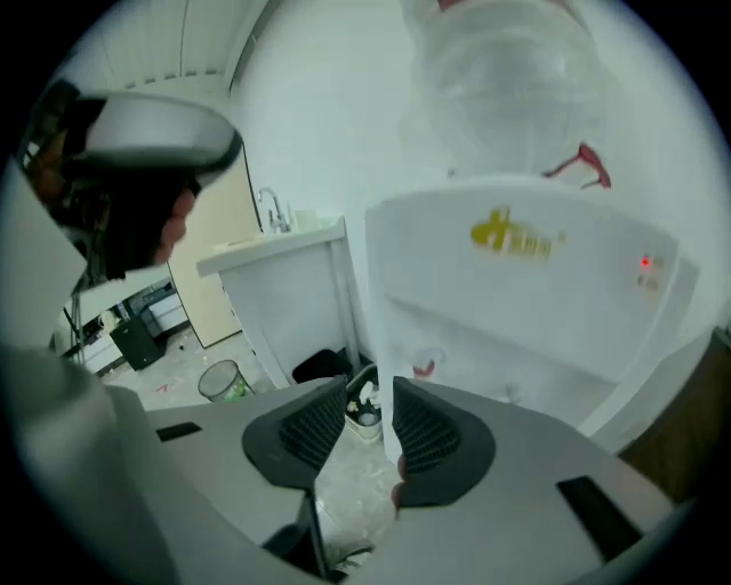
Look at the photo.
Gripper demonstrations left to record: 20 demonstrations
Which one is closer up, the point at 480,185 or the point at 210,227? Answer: the point at 480,185
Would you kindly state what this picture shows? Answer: A gripper's two dark fingers are in front of a white water dispenser, with a sink counter, bins and a littered floor behind, and a hand holding a similar device on the left.
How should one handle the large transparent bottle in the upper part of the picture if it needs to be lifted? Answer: Lift with both hands, keeping it steady
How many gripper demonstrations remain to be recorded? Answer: 20 demonstrations
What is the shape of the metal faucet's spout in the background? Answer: Curved, like a hook
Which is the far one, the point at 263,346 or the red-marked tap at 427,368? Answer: the point at 263,346
